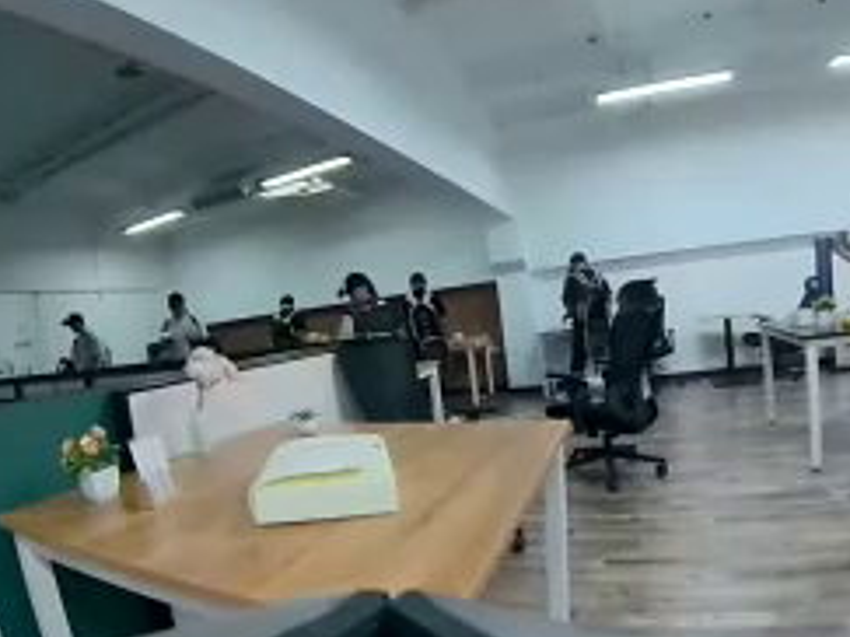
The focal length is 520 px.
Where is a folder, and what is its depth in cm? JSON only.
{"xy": [323, 477], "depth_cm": 84.8}
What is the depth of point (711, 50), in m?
4.236
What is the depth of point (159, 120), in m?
4.616
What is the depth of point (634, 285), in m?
2.738
